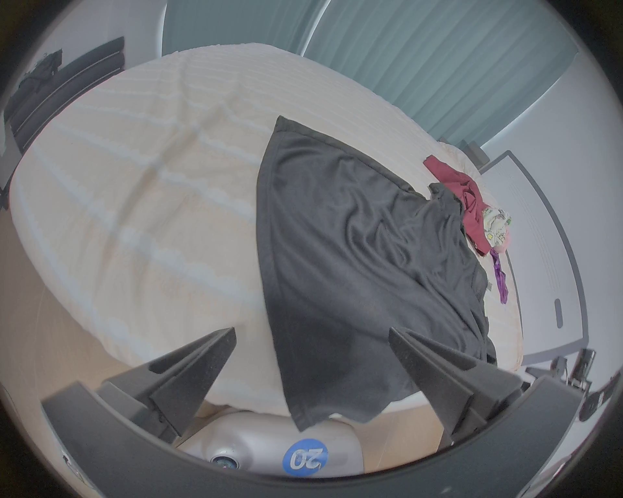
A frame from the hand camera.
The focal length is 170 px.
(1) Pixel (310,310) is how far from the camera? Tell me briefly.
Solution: 13.6 centimetres or so.
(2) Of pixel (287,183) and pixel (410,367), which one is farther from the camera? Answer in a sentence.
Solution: Pixel (287,183) is the farther one.
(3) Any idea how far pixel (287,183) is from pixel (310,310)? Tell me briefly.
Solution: Somewhere around 13.9 centimetres.
